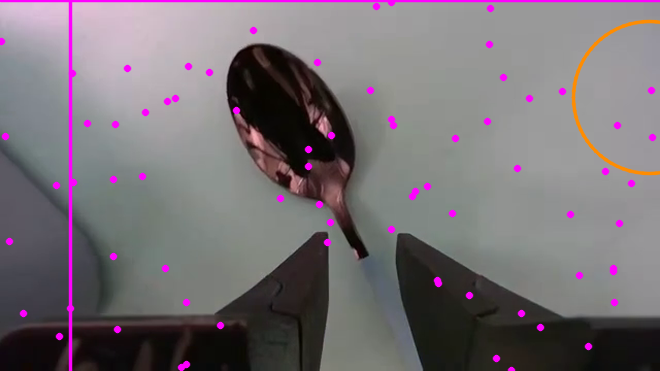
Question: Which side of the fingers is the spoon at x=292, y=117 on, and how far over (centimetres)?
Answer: Left 2.2 centimeters.

